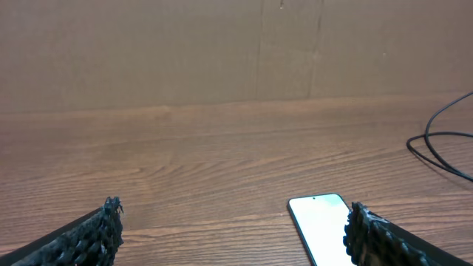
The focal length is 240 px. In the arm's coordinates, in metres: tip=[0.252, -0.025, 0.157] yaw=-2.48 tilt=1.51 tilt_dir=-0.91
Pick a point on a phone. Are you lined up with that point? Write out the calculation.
Phone: at (319, 211)
Spot straight below the gripper: below the picture
Error right in the picture: about 0.110 m
Error up in the picture: about 0.151 m
Picture right, in the arm's axes = (cos(yaw), sin(yaw)) = (cos(-2.48), sin(-2.48)) = (-0.789, -0.614)
Picture up, in the arm's axes = (-sin(yaw), cos(yaw)) = (0.614, -0.789)
Move = error right * picture right + error up * picture up = 0.110 * (-0.789, -0.614) + 0.151 * (0.614, -0.789) = (0.006, -0.187) m
New position = tip + move = (0.252, -0.025) + (0.006, -0.187) = (0.258, -0.212) m
Distance to move = sqrt(0.006^2 + (-0.187)^2) = 0.187 m
Lined up (within 0.02 m)? 0.187 >= 0.02, so no
